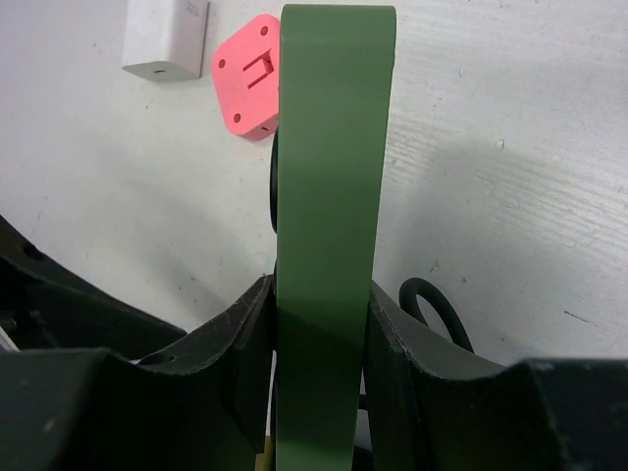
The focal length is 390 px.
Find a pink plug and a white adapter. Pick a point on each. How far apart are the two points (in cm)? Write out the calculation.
Pink plug: at (245, 64), depth ~ 23.4 cm
White adapter: at (164, 38), depth ~ 25.0 cm
Gap across the image ~ 6.2 cm
Depth gap = 25.0 - 23.4 = 1.6 cm
Straight-line distance = sqrt(gap across the image**2 + depth gap**2) = sqrt(6.2**2 + 1.6**2) = 6.4 cm
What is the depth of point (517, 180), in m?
0.175
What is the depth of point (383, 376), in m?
0.094
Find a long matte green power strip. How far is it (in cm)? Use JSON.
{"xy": [337, 49], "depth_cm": 9.0}
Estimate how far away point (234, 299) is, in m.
0.256
